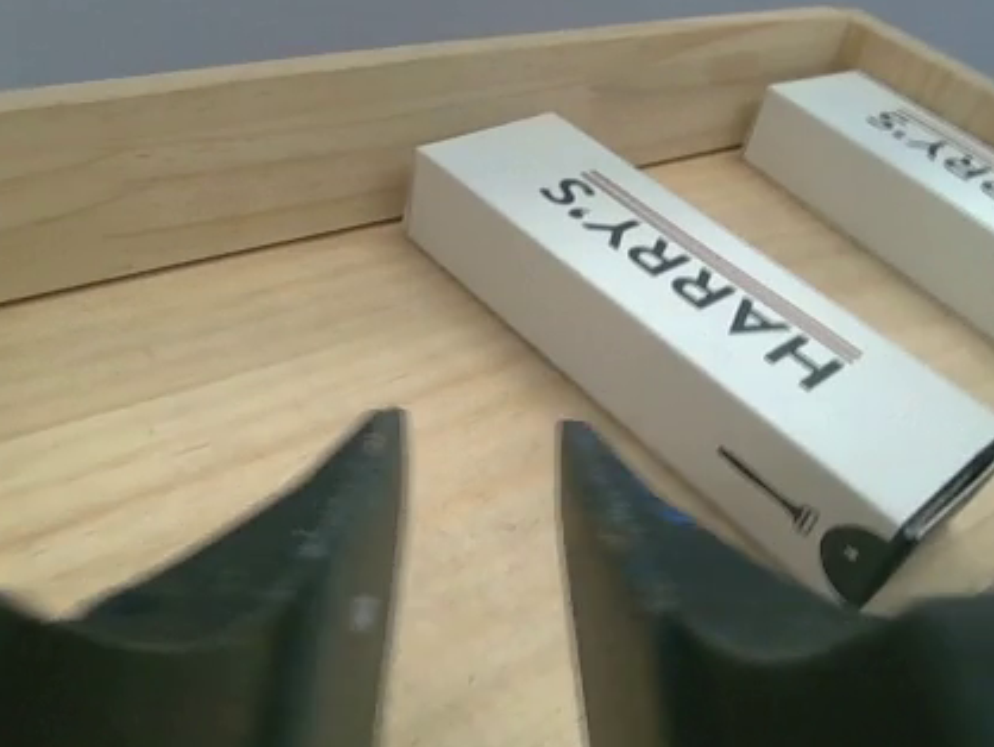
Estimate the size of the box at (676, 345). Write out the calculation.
Physical size ≈ 16.7 cm
Opposite edges: (414, 166), (936, 523)
Size in the image = √((936 - 414)² + (523 - 166)²) = 632 px
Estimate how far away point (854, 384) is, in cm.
22.1
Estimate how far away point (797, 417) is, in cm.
20.9
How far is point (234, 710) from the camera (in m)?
0.051
